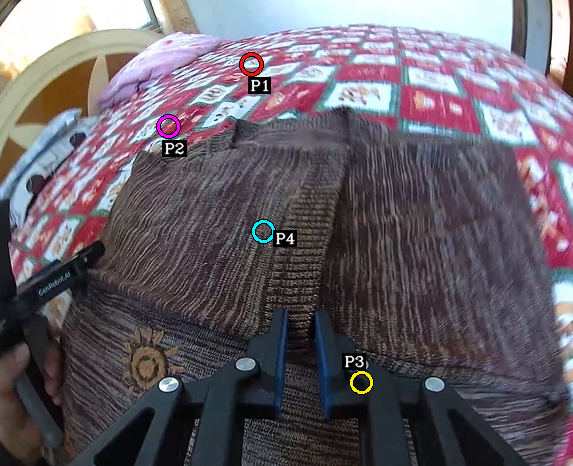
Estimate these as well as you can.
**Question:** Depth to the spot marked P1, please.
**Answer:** Approx. 50.5 centimeters

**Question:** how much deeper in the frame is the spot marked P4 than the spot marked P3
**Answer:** Approx. 8.3 centimeters

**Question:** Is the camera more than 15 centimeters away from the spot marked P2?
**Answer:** Yes

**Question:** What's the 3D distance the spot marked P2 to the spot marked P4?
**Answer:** Approx. 34.3 centimeters

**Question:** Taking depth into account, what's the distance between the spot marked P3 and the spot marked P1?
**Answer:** Approx. 64.3 centimeters

